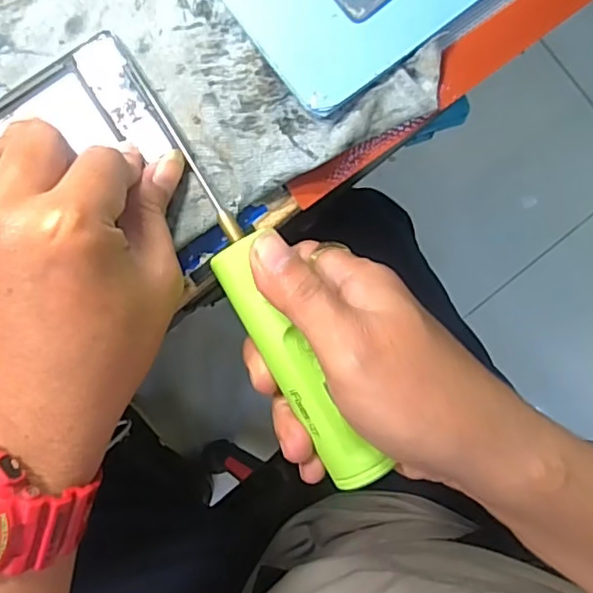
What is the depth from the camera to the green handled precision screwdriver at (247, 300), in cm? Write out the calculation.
Edge pixels: (148, 86), (368, 487)
Actual size across the view: about 20.5 cm
Size in pixels = sqrt((368 - 148)^2 + (487 - 86)^2) = 457 px
Focal length: about 600 px
Depth = focal length * actual size / size in pixels = 600 * 20.5 / 457 = 26.9 cm
